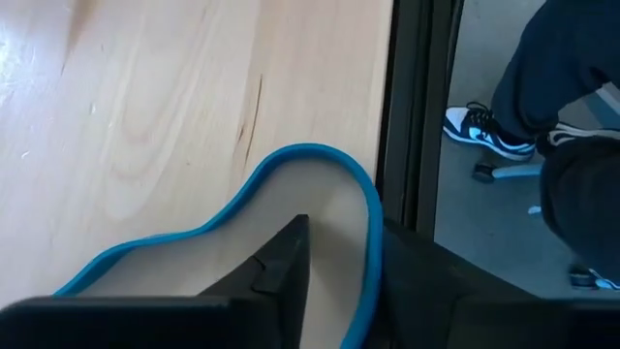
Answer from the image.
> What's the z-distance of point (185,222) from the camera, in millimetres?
87
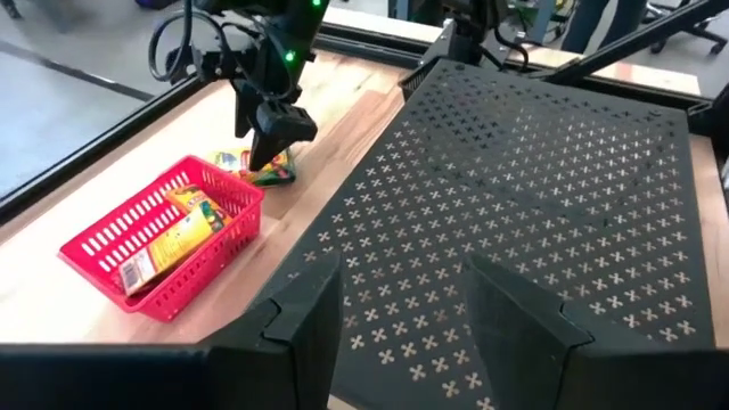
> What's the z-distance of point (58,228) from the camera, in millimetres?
407
